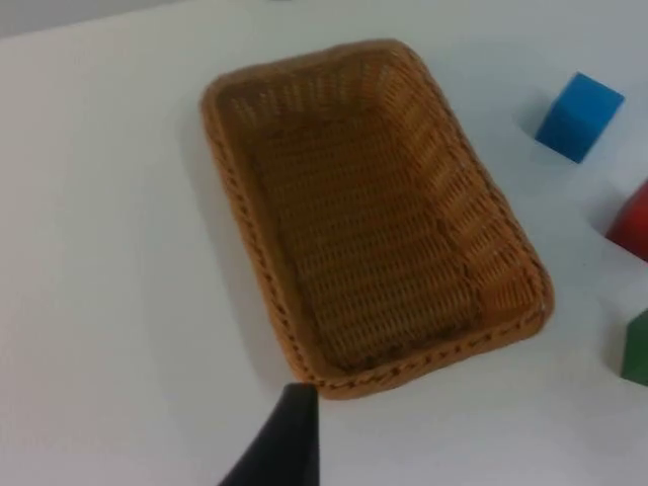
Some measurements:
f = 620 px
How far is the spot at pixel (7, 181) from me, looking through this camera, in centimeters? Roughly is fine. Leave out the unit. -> 53
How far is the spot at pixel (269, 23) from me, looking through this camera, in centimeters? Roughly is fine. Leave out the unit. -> 64
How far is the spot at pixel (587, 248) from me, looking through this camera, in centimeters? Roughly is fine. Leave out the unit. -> 53
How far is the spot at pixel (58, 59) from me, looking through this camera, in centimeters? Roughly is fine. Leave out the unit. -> 60
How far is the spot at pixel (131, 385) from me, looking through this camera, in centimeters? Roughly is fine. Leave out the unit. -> 46
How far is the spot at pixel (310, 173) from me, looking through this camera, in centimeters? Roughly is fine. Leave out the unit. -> 54
